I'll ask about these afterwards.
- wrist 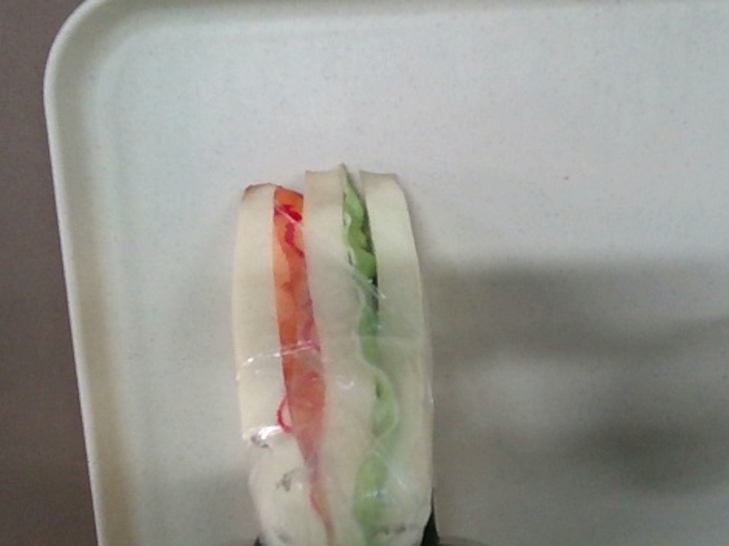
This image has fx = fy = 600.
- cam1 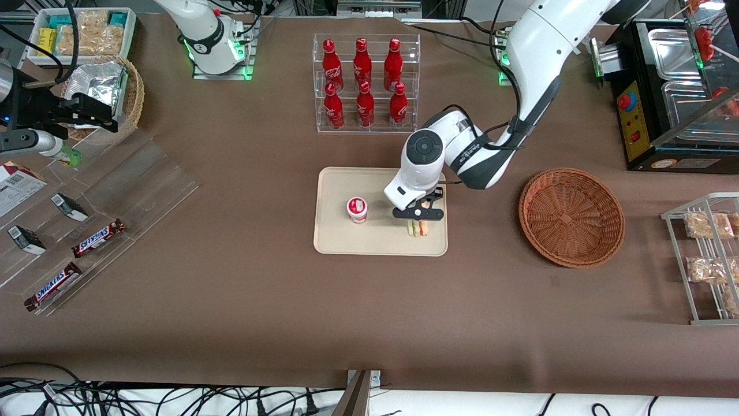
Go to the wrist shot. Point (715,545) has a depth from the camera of 7.6 inches.
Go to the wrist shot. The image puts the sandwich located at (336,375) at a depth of 5.0 inches.
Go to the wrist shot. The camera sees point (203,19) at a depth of 7.4 inches.
